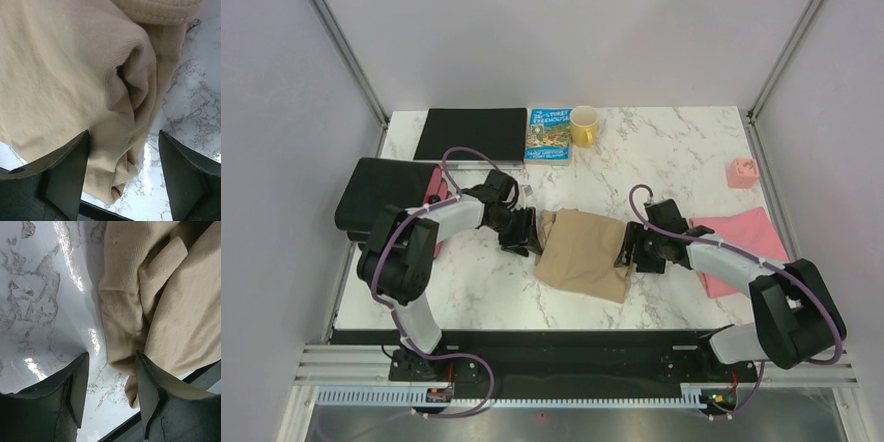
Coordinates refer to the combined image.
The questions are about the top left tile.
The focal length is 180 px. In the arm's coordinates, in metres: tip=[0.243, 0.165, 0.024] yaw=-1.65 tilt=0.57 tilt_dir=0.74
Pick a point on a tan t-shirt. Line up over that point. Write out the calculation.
Tan t-shirt: pixel (48, 77)
Where the gripper would land: (123, 135)
Gap right in the image ≈ -0.059 m
Gap up in the image ≈ 0.045 m
Image right, in the arm's axes = (cos(yaw), sin(yaw)) = (cos(-1.65), sin(-1.65)) = (-0.079, -0.997)
Image up, in the arm's axes = (-sin(yaw), cos(yaw)) = (0.997, -0.079)
Move = gap right · image right + gap up · image up = -0.059 · (-0.079, -0.997) + 0.045 · (0.997, -0.079) = (0.050, 0.055) m
New position = tip + move = (0.243, 0.165) + (0.050, 0.055) = (0.293, 0.220) m
Length of the move = √(0.050² + 0.055²) = 0.074 m
Lined up before moving (within 0.02 m)? 0.074 ≥ 0.02, so no
